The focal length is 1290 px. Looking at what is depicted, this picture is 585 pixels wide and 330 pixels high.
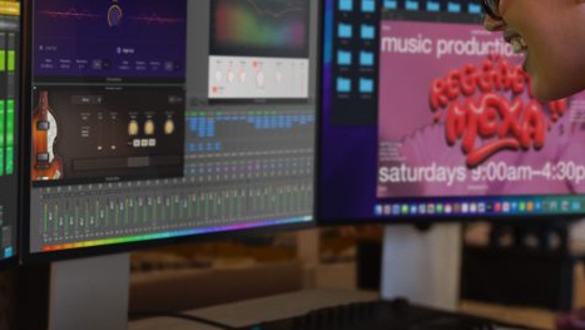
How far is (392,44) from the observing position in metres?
1.93

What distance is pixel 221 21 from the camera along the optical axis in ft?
5.71

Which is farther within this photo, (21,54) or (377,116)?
(377,116)

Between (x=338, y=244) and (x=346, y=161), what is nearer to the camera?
(x=346, y=161)

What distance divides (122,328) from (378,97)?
52 centimetres

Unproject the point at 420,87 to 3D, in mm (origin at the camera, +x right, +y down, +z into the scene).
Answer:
(194, -118, 1957)

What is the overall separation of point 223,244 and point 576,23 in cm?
139

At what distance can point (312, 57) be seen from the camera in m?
1.87

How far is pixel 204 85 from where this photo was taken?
1.72m

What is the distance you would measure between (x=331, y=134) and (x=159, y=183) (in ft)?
1.07

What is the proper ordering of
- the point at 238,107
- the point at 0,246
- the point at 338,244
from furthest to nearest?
the point at 338,244, the point at 238,107, the point at 0,246

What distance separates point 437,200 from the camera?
1.98 meters

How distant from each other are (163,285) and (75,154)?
0.67 meters

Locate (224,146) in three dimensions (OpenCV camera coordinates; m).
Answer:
(-0.09, -0.03, 1.75)

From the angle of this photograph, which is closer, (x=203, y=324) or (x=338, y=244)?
(x=203, y=324)

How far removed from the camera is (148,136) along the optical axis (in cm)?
165

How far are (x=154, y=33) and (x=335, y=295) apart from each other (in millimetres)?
712

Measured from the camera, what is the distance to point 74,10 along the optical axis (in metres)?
1.56

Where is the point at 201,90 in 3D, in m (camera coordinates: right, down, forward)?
(-0.12, -0.10, 1.72)

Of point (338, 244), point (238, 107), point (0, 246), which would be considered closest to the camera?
point (0, 246)

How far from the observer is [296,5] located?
1.84 m

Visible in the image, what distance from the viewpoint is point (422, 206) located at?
1970 millimetres

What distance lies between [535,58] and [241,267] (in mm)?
1190
